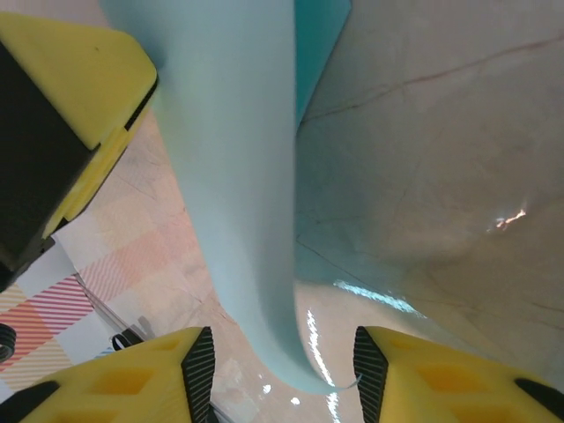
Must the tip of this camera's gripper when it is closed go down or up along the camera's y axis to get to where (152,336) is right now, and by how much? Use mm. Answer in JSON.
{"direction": "down", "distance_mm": 98}

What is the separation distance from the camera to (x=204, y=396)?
85 millimetres

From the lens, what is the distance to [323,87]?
0.08 m

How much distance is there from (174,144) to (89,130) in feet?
0.17

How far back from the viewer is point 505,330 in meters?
0.07

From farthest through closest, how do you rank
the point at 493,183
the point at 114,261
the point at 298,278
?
the point at 114,261 → the point at 298,278 → the point at 493,183

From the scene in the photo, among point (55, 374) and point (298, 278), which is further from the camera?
point (298, 278)

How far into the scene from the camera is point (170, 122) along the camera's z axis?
130 millimetres

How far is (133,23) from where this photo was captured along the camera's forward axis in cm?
11.6

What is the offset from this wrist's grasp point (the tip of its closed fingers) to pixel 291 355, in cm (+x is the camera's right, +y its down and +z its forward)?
(0.5, 2.9, 6.2)

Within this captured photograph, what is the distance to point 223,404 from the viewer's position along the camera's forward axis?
29.8 centimetres

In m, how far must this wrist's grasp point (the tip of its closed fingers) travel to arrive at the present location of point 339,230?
0.03

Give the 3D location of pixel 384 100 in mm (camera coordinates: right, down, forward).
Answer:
(21, -23, 69)

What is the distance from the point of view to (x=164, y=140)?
0.459 feet

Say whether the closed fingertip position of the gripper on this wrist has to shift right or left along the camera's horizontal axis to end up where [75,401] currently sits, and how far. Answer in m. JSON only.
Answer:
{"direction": "left", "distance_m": 0.035}

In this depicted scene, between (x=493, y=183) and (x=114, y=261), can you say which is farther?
(x=114, y=261)

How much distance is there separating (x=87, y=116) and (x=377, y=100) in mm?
69

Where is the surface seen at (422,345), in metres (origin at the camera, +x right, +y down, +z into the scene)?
(0.031, 0.029, 0.075)

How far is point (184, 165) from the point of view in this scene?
0.14 m

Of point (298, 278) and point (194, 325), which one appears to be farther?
point (194, 325)

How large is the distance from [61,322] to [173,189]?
592 millimetres

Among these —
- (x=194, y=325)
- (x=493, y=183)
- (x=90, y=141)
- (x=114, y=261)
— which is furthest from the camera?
(x=114, y=261)

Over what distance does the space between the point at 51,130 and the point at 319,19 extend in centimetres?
6.6

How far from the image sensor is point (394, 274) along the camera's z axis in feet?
0.29

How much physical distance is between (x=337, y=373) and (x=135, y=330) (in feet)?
1.22

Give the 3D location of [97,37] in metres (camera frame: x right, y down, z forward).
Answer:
(-0.049, -0.048, 0.094)
